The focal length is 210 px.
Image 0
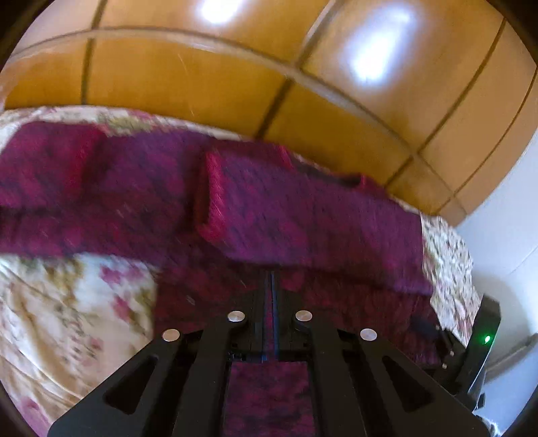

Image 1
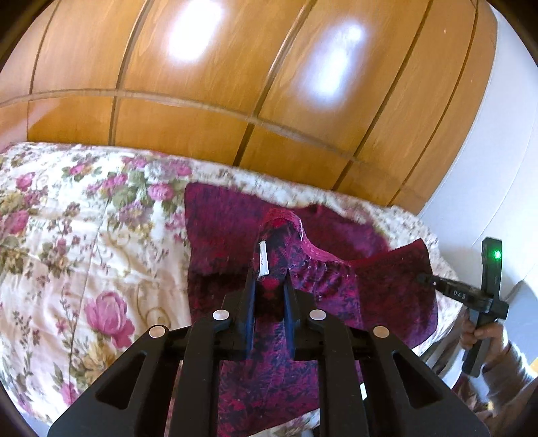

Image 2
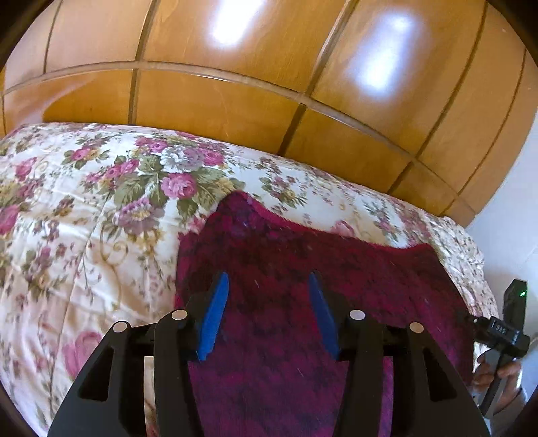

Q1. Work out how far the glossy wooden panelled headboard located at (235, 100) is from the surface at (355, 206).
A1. about 33.5 centimeters

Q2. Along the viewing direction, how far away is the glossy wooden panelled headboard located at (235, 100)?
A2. about 38.1 centimeters

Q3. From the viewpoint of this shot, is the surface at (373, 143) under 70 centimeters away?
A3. yes

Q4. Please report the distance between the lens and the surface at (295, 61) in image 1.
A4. about 41.6 centimeters

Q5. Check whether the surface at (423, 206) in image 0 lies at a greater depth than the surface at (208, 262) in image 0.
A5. yes

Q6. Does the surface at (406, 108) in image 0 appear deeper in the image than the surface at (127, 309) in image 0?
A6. yes

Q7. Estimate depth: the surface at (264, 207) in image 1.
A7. about 32.6 centimeters

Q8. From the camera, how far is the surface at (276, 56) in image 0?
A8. about 26.7 centimeters

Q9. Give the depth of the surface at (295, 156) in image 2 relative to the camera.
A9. about 49.1 centimeters

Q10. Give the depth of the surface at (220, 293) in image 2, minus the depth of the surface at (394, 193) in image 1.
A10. -77.4 centimeters

